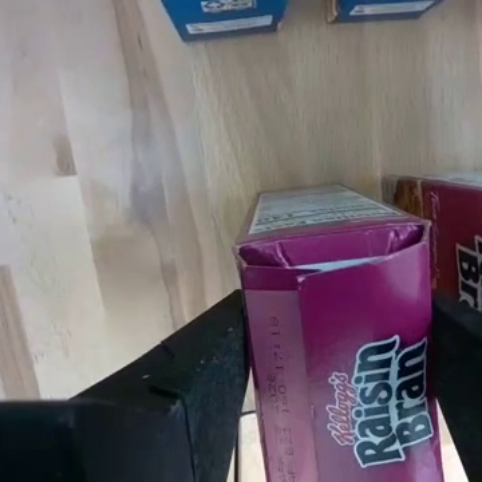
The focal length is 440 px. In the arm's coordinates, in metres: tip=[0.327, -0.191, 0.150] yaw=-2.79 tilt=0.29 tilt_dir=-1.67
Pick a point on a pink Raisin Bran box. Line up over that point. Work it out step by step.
Pink Raisin Bran box: pixel (332, 252)
Where the gripper would land: (346, 312)
Gap right in the image ~ -0.007 m
Gap up in the image ~ 0.018 m
Image right, in the arm's axes = (cos(yaw), sin(yaw)) = (cos(-2.79), sin(-2.79)) = (-0.939, -0.344)
Image up, in the arm's axes = (-sin(yaw), cos(yaw)) = (0.344, -0.939)
Move = gap right * image right + gap up * image up = -0.007 * (-0.939, -0.344) + 0.018 * (0.344, -0.939) = (0.013, -0.014) m
Target = tip + move = (0.327, -0.191) + (0.013, -0.014) = (0.340, -0.205) m
Length of the move = sqrt(0.013**2 + (-0.014)**2) = 0.019 m
Already lined up (within 0.02 m)? 0.019 < 0.02, so yes
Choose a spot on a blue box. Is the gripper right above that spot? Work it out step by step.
Blue box: pixel (244, 22)
Where the gripper would land: (346, 312)
Gap right in the image ~ -0.025 m
Gap up in the image ~ 0.093 m
Image right, in the arm's axes = (cos(yaw), sin(yaw)) = (cos(-2.79), sin(-2.79)) = (-0.939, -0.344)
Image up, in the arm's axes = (-sin(yaw), cos(yaw)) = (0.344, -0.939)
Move = gap right * image right + gap up * image up = -0.025 * (-0.939, -0.344) + 0.093 * (0.344, -0.939) = (0.055, -0.079) m
Target = tip + move = (0.327, -0.191) + (0.055, -0.079) = (0.382, -0.270) m
Length of the move = sqrt(0.055**2 + (-0.079)**2) = 0.096 m
Lined up (within 0.02 m)? 0.096 >= 0.02, so no
